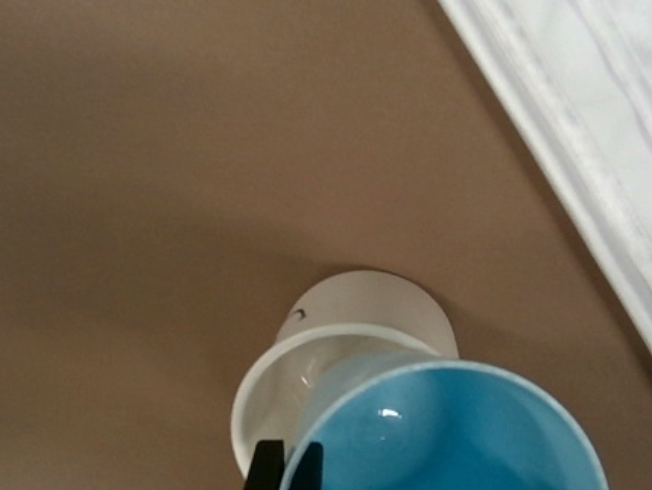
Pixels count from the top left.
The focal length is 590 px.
Question: Report the point-to-point distance between the blue cup at pixel (473, 486) and pixel (477, 489).
Answer: 0.2 centimeters.

Question: Pixel (268, 145) is less than 50 centimeters from camera, true?
Answer: Yes.

Question: Kindly provide the distance between pixel (648, 484) and pixel (268, 145).
Answer: 23.3 centimeters.

Question: Who is nearer to the camera, pixel (201, 50) or the blue cup at pixel (473, 486)?
Answer: The blue cup at pixel (473, 486).

Question: Work out how far pixel (292, 113) is from pixel (406, 448).
Answer: 13.8 centimeters.

Question: What depth would a depth sensor at the camera report for pixel (477, 489)?
Answer: 17.5 centimeters.

